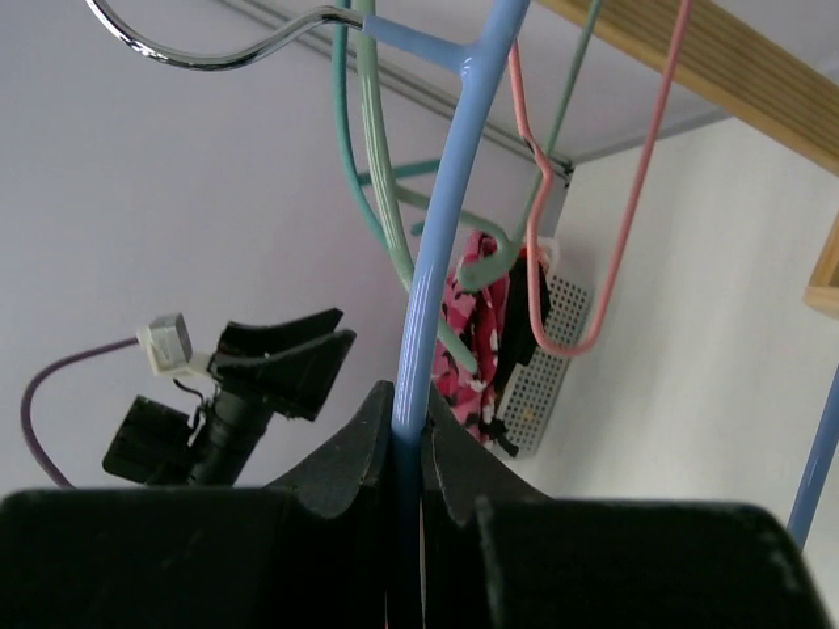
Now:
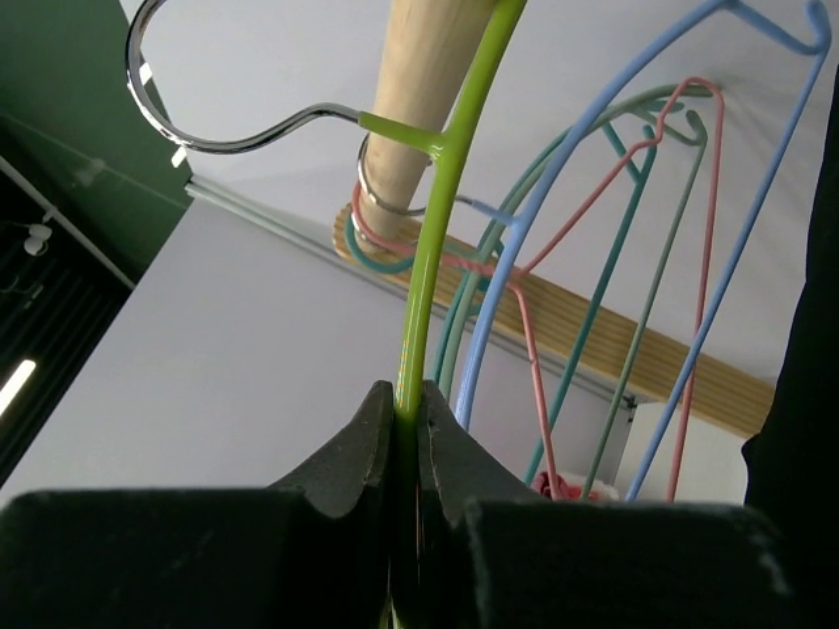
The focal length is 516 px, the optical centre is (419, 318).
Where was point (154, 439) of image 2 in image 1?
[26, 230]
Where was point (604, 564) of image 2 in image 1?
on the gripper
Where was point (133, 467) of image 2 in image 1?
[7, 263]
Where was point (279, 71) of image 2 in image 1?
out of view
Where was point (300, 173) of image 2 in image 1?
out of view
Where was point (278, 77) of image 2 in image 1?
out of view
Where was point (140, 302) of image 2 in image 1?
out of view
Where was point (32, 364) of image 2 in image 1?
out of view
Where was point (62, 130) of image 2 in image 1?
out of view
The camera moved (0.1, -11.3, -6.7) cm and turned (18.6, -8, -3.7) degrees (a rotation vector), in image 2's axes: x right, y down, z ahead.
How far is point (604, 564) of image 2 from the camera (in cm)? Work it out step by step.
In image 1: it moves with the camera, so can't triangulate
Depth by eye ≈ 3.1 cm
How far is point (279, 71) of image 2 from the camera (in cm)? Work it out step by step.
In image 1: out of view, so can't triangulate
Depth by eye ≈ 56.1 cm
